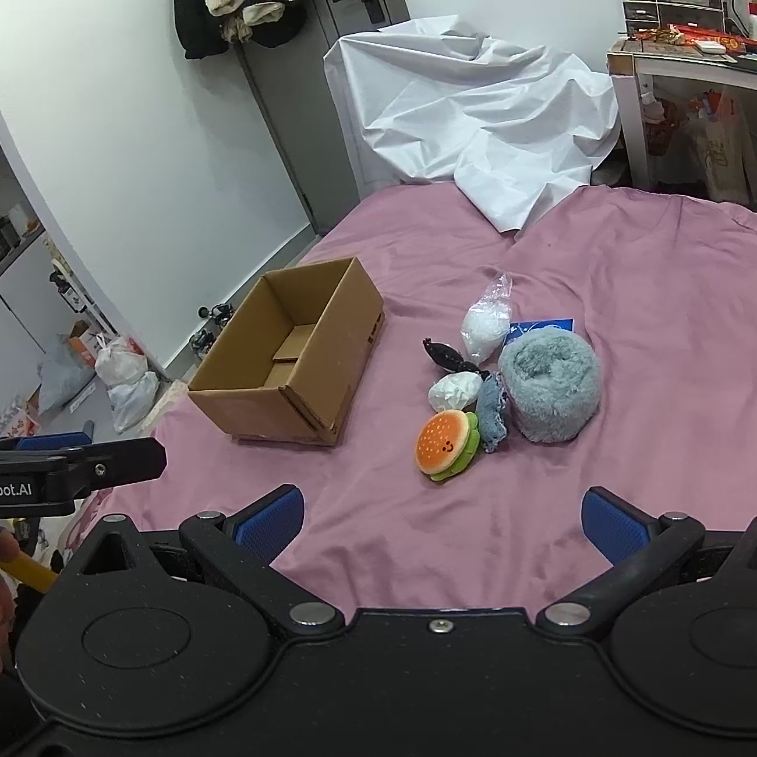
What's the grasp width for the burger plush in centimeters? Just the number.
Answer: 4.8
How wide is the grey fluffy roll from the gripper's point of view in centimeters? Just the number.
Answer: 7.4
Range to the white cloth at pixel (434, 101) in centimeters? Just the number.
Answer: 78.4
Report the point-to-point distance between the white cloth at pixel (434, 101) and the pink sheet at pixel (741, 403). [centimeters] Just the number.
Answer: 82.4
